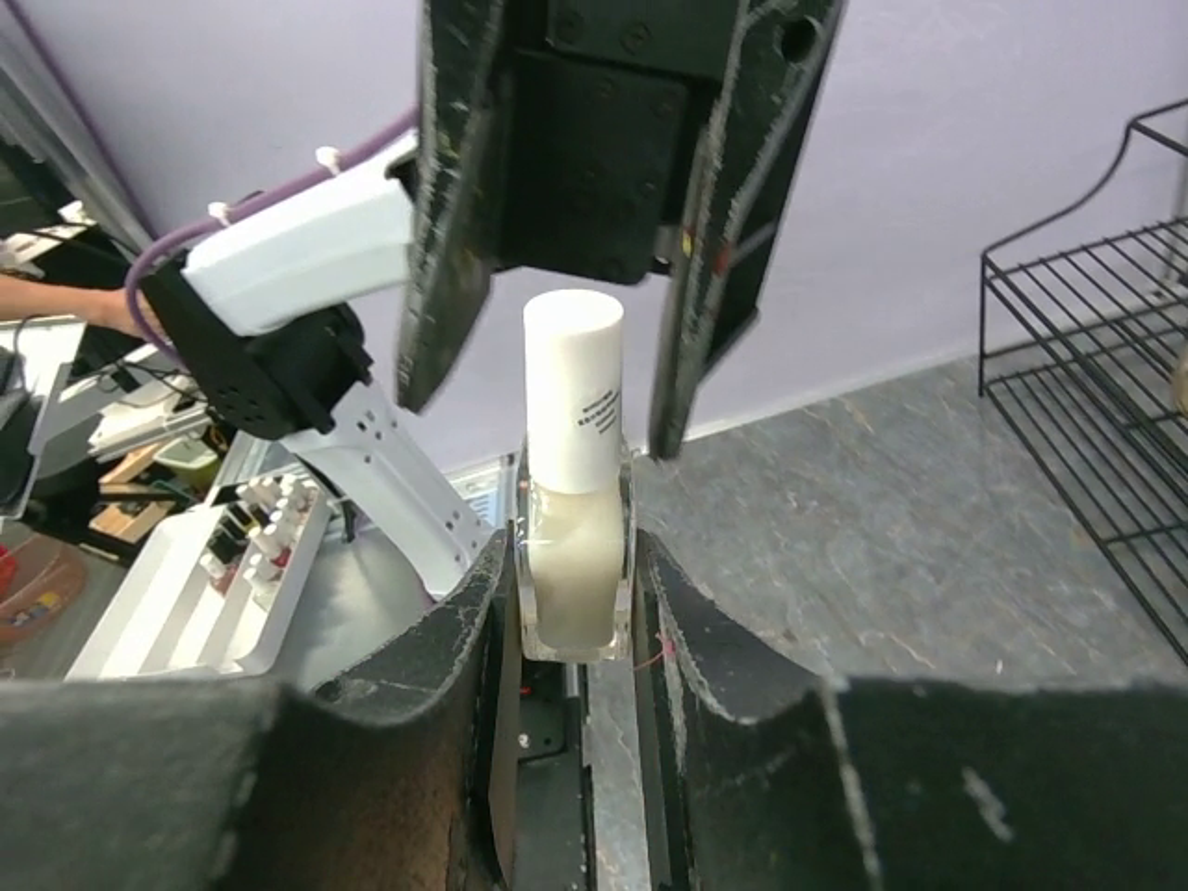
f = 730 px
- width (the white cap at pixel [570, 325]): 1.5 cm
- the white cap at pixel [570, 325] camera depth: 10.8 cm
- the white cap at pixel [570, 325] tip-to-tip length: 3.3 cm
